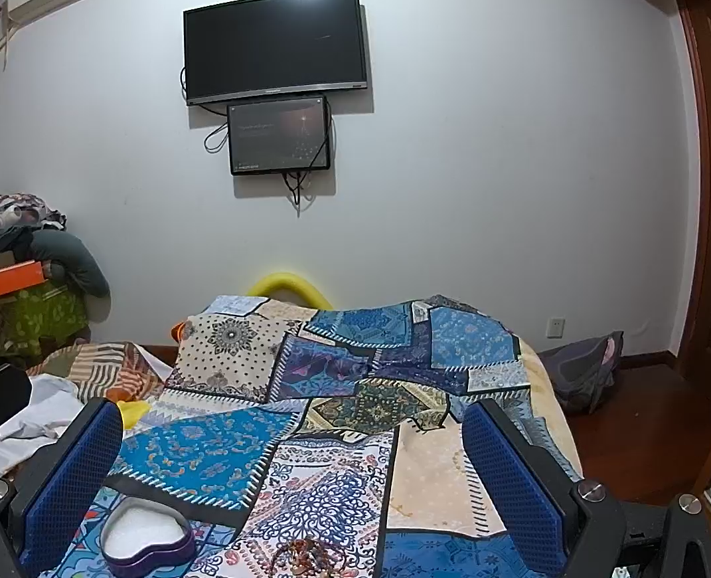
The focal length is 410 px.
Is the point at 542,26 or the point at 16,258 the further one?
the point at 542,26

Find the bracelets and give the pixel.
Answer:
(309, 565)

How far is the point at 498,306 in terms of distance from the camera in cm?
172.3

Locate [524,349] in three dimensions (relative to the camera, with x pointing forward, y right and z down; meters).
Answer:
(0.864, 0.385, 0.132)

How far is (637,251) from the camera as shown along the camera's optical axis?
164.1 cm

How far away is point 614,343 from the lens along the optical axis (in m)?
1.48

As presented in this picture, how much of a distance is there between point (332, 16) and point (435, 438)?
1.50 m

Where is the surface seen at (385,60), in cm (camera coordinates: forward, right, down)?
(144.6, 14.8, -89.7)

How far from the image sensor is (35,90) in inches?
55.85

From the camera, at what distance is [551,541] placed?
0.233 ft

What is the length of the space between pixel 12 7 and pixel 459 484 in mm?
2579

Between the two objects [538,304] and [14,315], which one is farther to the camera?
[538,304]

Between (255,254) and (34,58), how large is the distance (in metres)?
1.61

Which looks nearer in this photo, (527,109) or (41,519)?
(41,519)

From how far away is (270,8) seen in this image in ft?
4.33

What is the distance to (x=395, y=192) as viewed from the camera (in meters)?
1.59

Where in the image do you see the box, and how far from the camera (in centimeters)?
(149, 538), 32.5 centimeters

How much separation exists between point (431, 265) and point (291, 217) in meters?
0.60

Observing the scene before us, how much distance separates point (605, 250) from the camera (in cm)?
164.3
